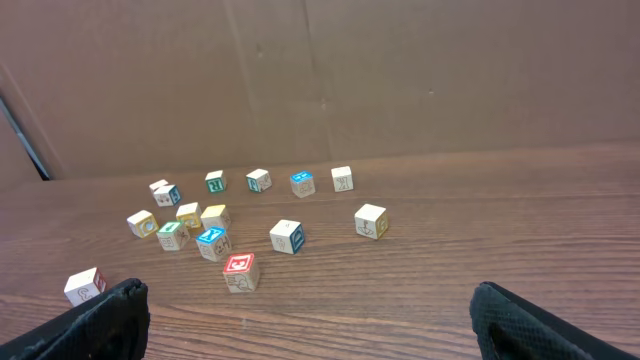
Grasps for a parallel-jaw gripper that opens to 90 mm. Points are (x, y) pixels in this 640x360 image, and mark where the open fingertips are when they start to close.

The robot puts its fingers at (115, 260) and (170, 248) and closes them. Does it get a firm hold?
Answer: No

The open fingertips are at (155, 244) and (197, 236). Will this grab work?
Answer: Yes

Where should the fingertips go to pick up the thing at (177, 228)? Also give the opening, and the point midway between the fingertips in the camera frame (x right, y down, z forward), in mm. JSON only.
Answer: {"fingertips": [[155, 249], [196, 231]], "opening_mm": 60, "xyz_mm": [-204, 89, 469]}

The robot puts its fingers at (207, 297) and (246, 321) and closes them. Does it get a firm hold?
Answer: No

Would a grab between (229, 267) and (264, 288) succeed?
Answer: Yes

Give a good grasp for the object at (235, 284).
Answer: [[222, 280], [266, 276]]

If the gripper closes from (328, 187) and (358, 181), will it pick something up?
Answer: Yes

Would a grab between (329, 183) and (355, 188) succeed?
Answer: Yes

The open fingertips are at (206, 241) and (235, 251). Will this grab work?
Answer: Yes

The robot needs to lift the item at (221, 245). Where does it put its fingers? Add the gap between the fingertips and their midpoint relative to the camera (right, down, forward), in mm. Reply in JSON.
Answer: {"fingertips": [[191, 248], [244, 248]], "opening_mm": 83, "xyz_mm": [-133, 93, 433]}

